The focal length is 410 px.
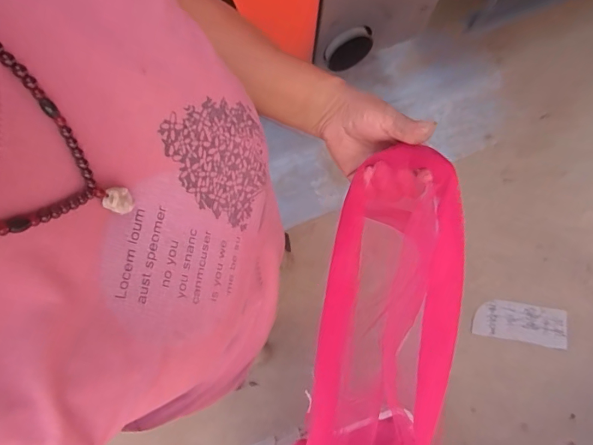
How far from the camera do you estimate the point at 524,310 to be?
1.431 meters

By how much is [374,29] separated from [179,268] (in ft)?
3.594

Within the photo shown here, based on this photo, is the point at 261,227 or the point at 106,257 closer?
the point at 106,257

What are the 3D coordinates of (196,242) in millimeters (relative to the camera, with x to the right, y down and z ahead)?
(-68, 15, 274)

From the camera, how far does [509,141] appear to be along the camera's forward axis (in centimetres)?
164.2

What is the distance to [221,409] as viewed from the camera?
1335 millimetres

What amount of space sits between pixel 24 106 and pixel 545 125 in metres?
1.812

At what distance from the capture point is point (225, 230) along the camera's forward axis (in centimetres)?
29.4

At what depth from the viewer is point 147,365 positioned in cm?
24.4

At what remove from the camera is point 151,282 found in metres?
0.249

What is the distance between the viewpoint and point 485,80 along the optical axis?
1.715 metres

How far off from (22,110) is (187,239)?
0.391ft

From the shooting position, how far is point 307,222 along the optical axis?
148.4cm

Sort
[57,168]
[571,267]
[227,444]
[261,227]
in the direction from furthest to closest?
[571,267] > [227,444] > [261,227] > [57,168]

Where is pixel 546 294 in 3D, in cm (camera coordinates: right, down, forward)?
(85.6, 25.5, 146.5)

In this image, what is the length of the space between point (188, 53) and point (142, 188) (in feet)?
0.313

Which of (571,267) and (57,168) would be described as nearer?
(57,168)

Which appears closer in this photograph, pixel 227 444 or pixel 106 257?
pixel 106 257

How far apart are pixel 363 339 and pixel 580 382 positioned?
128.0 cm

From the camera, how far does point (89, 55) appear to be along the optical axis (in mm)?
209

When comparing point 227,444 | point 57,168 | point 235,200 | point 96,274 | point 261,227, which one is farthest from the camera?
point 227,444

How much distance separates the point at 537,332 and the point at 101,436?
1.513 meters

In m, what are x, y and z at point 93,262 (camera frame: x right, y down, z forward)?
(-0.110, 0.022, 0.216)
